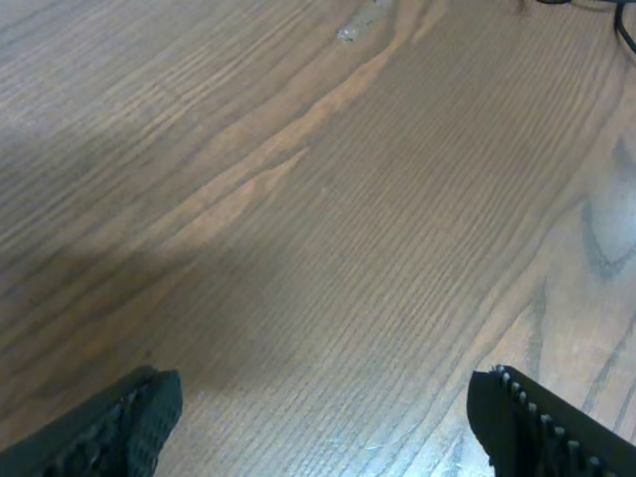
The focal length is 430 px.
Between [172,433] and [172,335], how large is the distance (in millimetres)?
50

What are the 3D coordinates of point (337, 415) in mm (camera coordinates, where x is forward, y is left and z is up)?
(235, -11, -97)

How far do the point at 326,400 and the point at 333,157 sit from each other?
0.516 feet

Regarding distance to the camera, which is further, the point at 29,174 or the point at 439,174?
the point at 439,174

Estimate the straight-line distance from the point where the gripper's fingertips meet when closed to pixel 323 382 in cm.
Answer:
15.3

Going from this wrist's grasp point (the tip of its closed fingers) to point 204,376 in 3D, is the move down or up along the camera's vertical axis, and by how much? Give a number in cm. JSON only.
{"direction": "down", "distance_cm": 4.1}

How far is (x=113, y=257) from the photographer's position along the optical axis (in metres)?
0.249

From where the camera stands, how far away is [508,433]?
0.086m

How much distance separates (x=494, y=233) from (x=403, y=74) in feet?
0.465

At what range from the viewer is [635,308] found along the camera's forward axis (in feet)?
0.942

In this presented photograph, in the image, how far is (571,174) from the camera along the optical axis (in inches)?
12.68

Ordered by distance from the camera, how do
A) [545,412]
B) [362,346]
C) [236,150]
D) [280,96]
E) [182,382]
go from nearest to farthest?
[545,412] < [182,382] < [362,346] < [236,150] < [280,96]

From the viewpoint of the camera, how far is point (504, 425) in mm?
87

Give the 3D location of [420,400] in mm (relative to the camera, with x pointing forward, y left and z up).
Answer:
(245, -59, -93)

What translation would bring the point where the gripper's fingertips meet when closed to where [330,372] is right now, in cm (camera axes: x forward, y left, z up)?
(14.8, -0.6, -4.2)

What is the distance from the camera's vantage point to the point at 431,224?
28.8cm

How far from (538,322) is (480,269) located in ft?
0.163

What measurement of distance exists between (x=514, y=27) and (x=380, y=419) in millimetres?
347

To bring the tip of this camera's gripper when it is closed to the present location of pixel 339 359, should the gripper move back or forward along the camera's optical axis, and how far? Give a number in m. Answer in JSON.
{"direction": "forward", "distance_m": 0.151}

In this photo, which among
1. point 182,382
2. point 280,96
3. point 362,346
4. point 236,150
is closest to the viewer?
point 182,382

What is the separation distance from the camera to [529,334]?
0.269 meters

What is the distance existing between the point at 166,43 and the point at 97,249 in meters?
0.161

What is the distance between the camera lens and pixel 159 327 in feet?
0.783

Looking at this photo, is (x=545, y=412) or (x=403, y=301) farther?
(x=403, y=301)

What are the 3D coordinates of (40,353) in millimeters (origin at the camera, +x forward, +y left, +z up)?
(226, 145, -60)

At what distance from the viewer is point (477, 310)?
270 millimetres

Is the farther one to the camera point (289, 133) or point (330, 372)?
point (289, 133)
